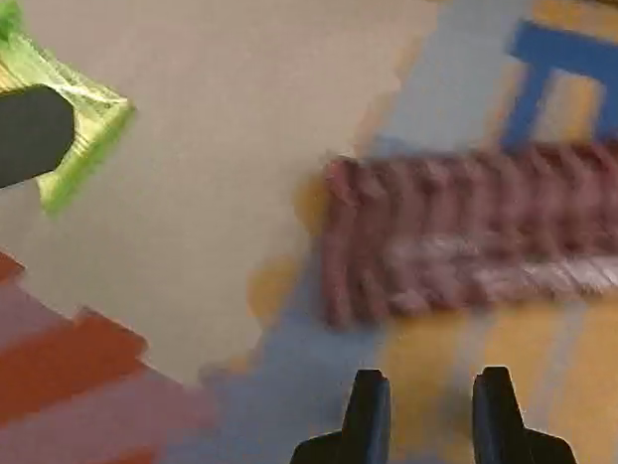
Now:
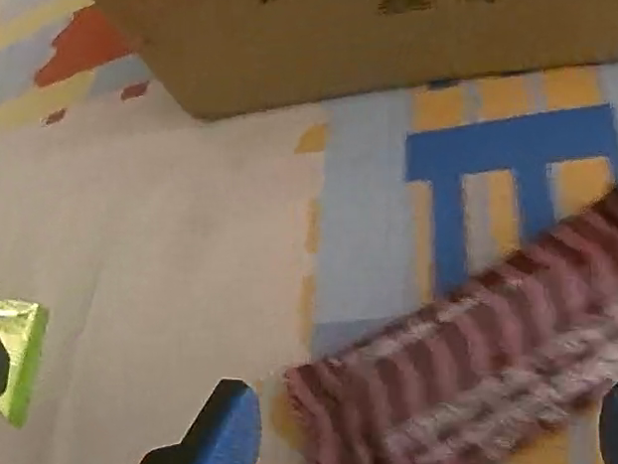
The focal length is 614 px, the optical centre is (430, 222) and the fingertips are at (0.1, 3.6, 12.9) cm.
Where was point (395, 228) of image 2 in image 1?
[481, 86]
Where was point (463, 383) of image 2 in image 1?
[491, 225]
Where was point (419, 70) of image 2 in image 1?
out of view
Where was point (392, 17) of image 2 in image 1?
out of view
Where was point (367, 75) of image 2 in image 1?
out of view
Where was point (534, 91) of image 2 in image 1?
out of view
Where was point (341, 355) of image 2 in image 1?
[390, 163]
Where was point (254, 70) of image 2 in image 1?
out of view
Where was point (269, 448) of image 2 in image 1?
[281, 220]
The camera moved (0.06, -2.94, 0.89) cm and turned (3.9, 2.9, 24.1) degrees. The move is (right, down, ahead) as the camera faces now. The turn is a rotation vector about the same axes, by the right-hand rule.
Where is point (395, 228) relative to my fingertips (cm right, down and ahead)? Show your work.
Match in image 1: (481, 86)
Lens distortion: small
With the camera's turn undone = (481, 86) rotated by (-3.9, -2.9, -24.1) degrees = (400, 126)
Disparity in y = 126 - 228 = -102 px
Pixels from centre = 126 - 222 = -96 px
Depth = (focal length * move down - pixels from centre * move ahead) / disparity = (614 * (-2.94) - (-96) * 0.89) / (-102) = (-1805.16 - (-85.44)) / (-102) = -1719.72 / (-102) = 16.9 cm
Right of the camera = (x - centre x) * depth / focal length = (395 - 430) * 16.9 / 614 = -1.0 cm
Down from the camera = (y - centre y) * depth / focal length = (228 - 222) * 16.9 / 614 = 0.2 cm
From the fingertips = (right, down, depth) - fingertips = (-1.0, 0.2, 16.9) - (0.1, 3.6, 12.9) = (-1.1, -3.4, 4.0) cm
Is that point where the fingertips would close? no
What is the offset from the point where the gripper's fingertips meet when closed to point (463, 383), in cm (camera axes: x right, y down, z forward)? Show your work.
Match in image 1: (491, 225)
Lens distortion: small
With the camera's turn undone = (491, 225) rotated by (-3.9, -2.9, -24.1) degrees = (465, 247)
Disparity in y = 247 - 383 = -136 px
Pixels from centre = 247 - 222 = 25 px
Depth = (focal length * move down - pixels from centre * move ahead) / disparity = (614 * (-2.94) - 25 * 0.89) / (-136) = (-1805.16 - 22.25) / (-136) = -1827.41 / (-136) = 13.4 cm
Right of the camera = (x - centre x) * depth / focal length = (463 - 430) * 13.4 / 614 = 0.7 cm
Down from the camera = (y - centre y) * depth / focal length = (383 - 222) * 13.4 / 614 = 3.5 cm
From the fingertips = (right, down, depth) - fingertips = (0.7, 3.5, 13.4) - (0.1, 3.6, 12.9) = (0.6, -0.1, 0.5) cm
Is that point where the fingertips would close? maybe
